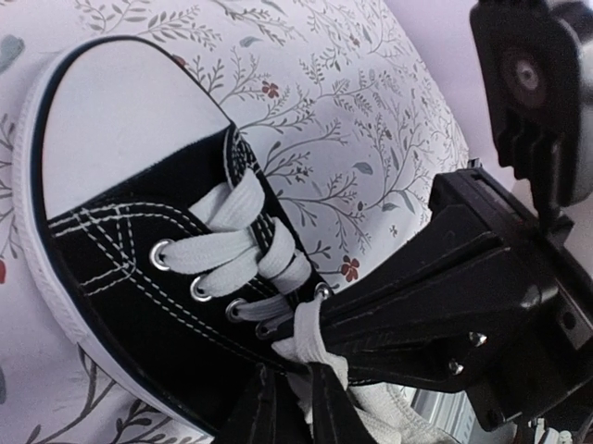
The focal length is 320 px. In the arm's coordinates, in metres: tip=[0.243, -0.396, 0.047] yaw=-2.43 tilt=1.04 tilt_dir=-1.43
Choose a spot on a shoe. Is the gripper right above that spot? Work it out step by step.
Shoe: pixel (139, 250)
Where the gripper would land: (294, 377)
Gap right in the picture ≈ -0.051 m
Gap up in the picture ≈ 0.035 m
Picture right, in the arm's axes = (cos(yaw), sin(yaw)) = (cos(-2.43), sin(-2.43)) = (-0.757, -0.653)
Picture up, in the arm's axes = (-sin(yaw), cos(yaw)) = (0.653, -0.757)
Move = gap right × picture right + gap up × picture up = -0.051 × (-0.757, -0.653) + 0.035 × (0.653, -0.757) = (0.061, 0.007) m
New position = tip + move = (0.243, -0.396) + (0.061, 0.007) = (0.304, -0.389) m
Length of the move = √(0.061² + 0.007²) = 0.061 m
Lined up (within 0.02 m)? 0.061 ≥ 0.02, so no
